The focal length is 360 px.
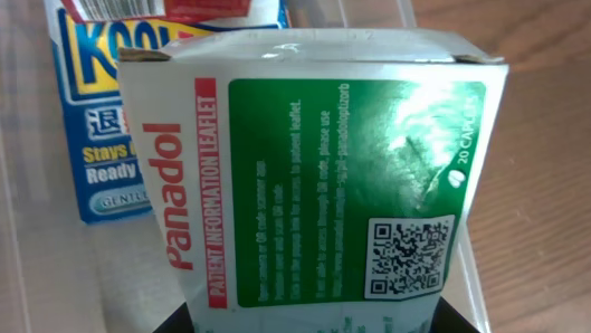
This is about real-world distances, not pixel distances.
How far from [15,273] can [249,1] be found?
158 mm

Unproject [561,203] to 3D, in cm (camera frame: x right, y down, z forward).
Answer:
(18.9, 2.7, 25.1)

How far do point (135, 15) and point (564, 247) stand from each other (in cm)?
29.7

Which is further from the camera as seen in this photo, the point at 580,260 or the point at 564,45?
the point at 564,45

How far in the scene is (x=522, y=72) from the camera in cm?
25.5

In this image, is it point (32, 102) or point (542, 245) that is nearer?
point (32, 102)

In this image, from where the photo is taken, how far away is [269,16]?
0.17 metres

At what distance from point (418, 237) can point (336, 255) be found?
1.4cm

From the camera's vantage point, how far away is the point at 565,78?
0.27m

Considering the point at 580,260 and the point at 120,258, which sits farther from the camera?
the point at 580,260

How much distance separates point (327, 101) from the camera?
0.167 feet

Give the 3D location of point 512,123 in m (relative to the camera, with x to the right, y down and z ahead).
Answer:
(0.151, -0.030, 0.247)

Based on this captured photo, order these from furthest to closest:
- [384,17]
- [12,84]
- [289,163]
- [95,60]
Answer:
[384,17], [12,84], [95,60], [289,163]

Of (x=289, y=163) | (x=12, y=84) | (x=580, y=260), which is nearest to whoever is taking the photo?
(x=289, y=163)

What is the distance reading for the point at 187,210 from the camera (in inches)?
2.22

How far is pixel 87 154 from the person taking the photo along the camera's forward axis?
14.5cm

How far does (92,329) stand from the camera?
16.7 cm

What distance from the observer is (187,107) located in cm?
5.1

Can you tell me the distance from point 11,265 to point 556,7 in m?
0.39

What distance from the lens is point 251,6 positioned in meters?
0.17

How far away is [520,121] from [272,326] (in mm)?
253

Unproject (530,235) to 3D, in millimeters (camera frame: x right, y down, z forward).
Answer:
(159, 46, 240)

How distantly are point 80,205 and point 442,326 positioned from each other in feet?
0.45
